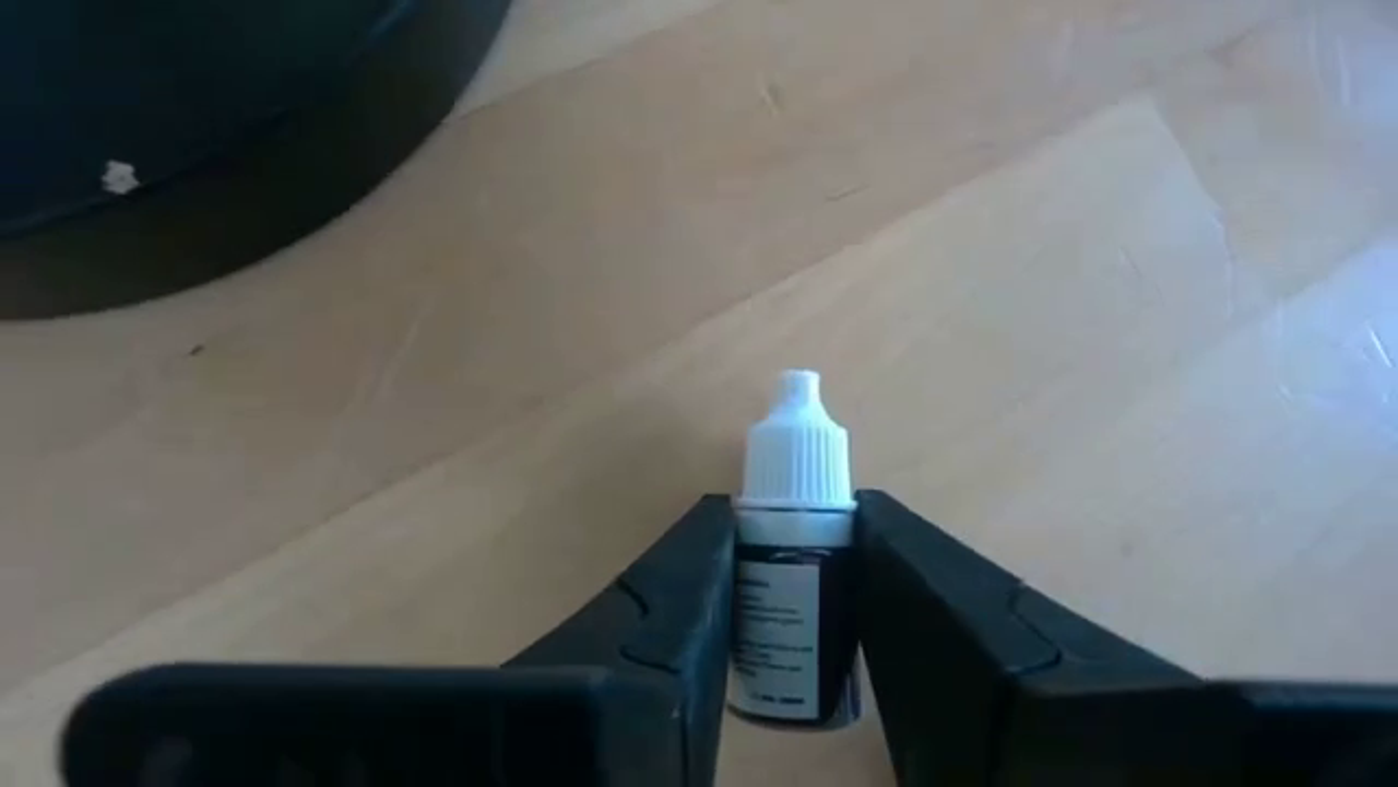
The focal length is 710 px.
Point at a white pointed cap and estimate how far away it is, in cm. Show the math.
Position in the image: (796, 438)
Opposite edges: (748, 439), (848, 439)
Span in pixels = 848 - 748 = 100 px
Physical span ≈ 1.4 cm
Distance = focal length * physical span / span in pixels = 710 * 1.4 / 100 = 9.9 cm
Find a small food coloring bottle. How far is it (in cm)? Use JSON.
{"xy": [791, 591], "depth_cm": 9.1}
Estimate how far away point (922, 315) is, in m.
0.119
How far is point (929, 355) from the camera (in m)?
0.118
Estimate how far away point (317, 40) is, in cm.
8.4
